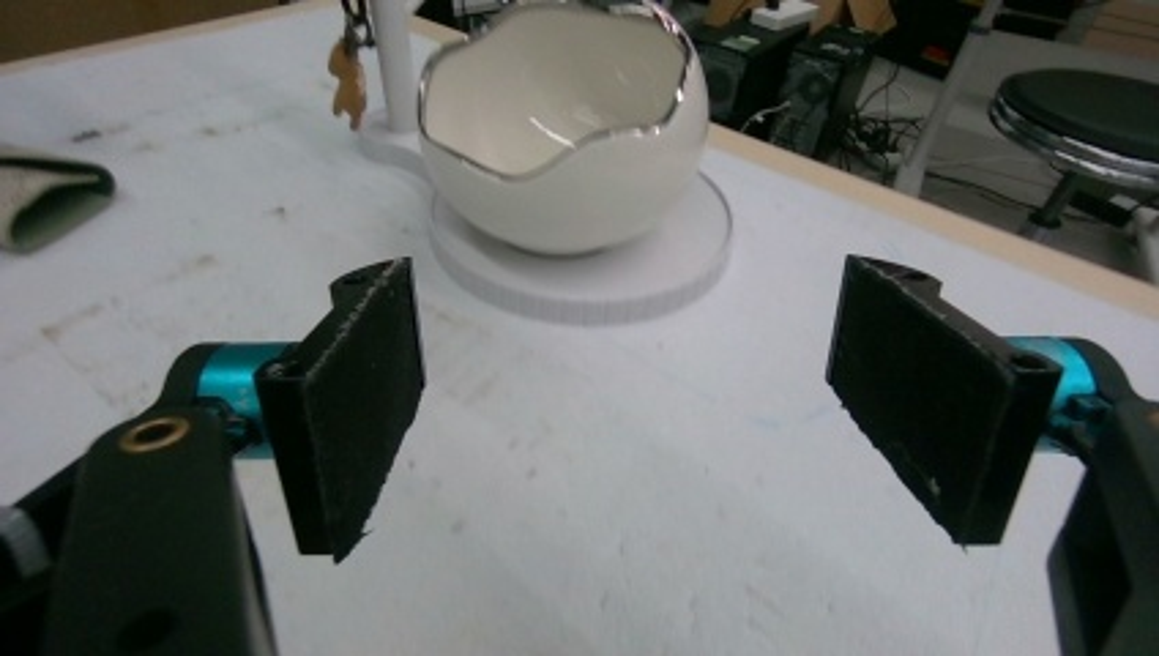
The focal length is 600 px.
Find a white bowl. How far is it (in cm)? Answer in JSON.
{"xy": [564, 99], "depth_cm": 31.8}
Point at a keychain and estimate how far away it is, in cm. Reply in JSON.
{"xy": [343, 66], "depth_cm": 34.1}
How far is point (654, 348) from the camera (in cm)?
27.0
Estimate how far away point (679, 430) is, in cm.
23.8
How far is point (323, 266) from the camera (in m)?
0.298
